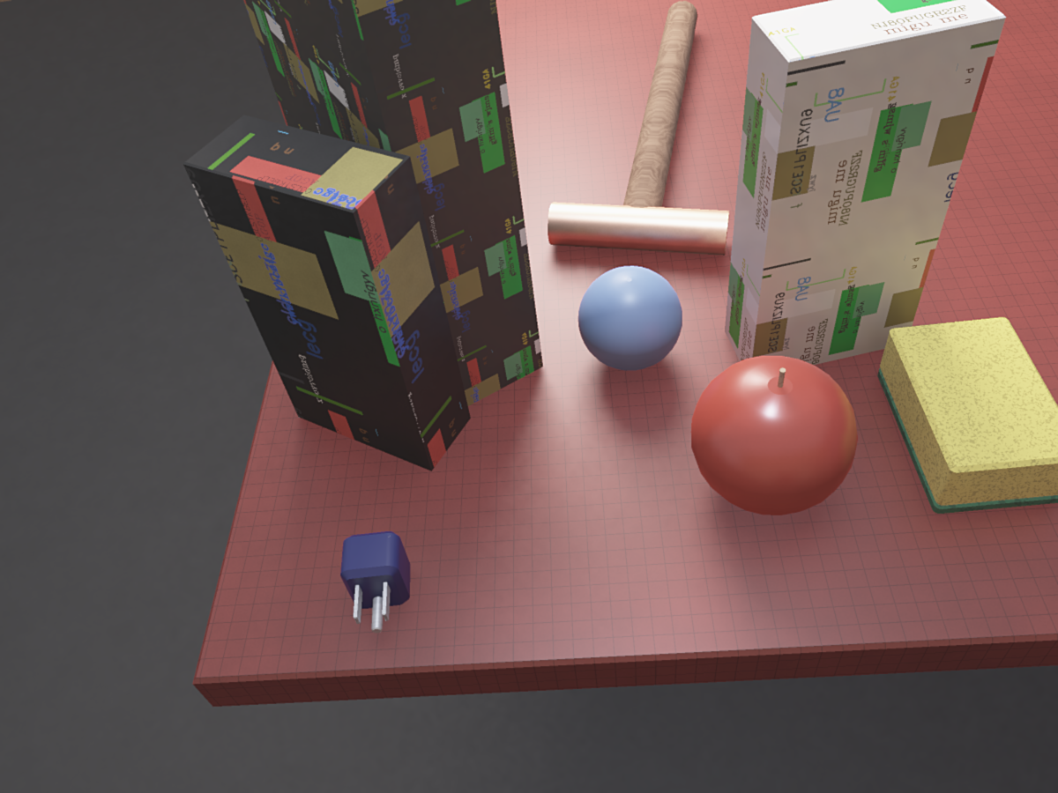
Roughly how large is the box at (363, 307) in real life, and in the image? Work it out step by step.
Physical span ≈ 18.3 cm
Edge pixels: (280, 124), (435, 465)
Span in the image = √((435 - 280)² + (465 - 124)²) = 375 px
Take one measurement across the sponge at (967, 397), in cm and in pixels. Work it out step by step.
Physical span ≈ 9.6 cm
Edge pixels: (960, 321), (979, 509)
Span in the image = √((979 - 960)² + (509 - 321)²) = 189 px
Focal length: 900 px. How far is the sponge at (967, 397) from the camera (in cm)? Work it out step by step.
Depth = focal length × physical span / span in the image = 900 × 9.6 / 189 = 45.7 cm
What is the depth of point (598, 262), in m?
0.571
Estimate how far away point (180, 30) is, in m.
2.866
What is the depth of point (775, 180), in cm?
39.6
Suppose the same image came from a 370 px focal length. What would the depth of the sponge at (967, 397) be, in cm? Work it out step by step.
Depth = focal length × physical span / span in the image = 370 × 9.6 / 189 = 18.8 cm
